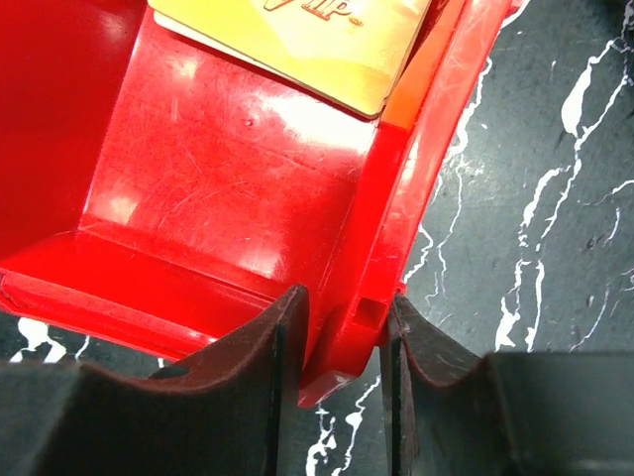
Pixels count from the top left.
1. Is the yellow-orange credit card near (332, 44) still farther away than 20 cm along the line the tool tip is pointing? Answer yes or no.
No.
